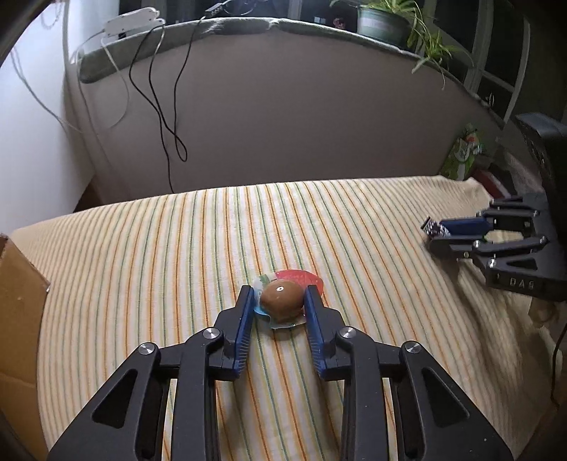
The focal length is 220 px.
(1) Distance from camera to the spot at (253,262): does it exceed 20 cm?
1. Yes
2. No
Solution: 2
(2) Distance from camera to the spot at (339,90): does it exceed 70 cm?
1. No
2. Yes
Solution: 1
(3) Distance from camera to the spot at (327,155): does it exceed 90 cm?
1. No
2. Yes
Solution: 1
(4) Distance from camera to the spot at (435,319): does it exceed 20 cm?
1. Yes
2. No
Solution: 2
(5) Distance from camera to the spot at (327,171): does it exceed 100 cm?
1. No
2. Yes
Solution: 1
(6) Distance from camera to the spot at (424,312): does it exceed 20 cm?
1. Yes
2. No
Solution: 2
